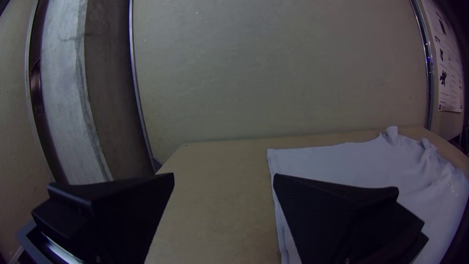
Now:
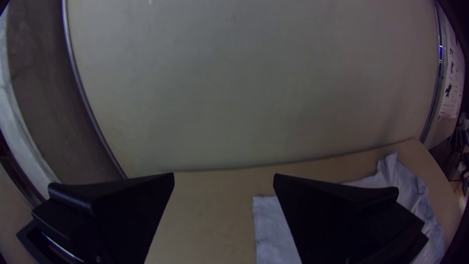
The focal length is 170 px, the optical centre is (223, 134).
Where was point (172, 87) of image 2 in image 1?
[204, 55]
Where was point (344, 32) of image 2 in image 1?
[326, 19]
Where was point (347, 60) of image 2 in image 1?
[333, 39]
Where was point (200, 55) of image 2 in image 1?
[225, 33]
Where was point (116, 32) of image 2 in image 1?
[166, 17]
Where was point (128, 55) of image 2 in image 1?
[173, 32]
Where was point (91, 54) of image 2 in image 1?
[142, 31]
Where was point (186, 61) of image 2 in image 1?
[215, 37]
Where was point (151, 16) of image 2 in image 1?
[193, 8]
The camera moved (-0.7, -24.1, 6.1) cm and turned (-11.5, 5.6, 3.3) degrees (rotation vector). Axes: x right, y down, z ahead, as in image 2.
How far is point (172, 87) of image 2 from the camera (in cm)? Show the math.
Same point in image 1: (204, 55)
Lens distortion: too large to triangulate
Depth by eye ≈ 38.5 cm
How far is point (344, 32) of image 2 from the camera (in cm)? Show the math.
Same point in image 1: (326, 19)
Lens distortion: too large to triangulate
Depth by eye ≈ 28.9 cm
